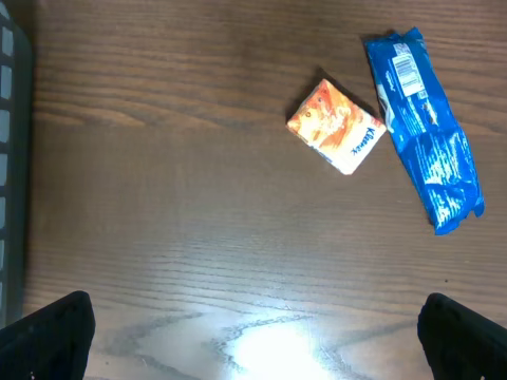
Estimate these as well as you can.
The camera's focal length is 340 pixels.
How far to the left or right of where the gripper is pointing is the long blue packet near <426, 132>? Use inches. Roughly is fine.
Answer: right by 6 in
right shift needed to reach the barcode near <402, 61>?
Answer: yes
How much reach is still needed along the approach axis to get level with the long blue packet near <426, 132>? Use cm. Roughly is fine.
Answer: 22 cm
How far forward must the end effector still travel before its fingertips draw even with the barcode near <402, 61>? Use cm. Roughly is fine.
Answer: 24 cm
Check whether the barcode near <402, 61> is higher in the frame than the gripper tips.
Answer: yes
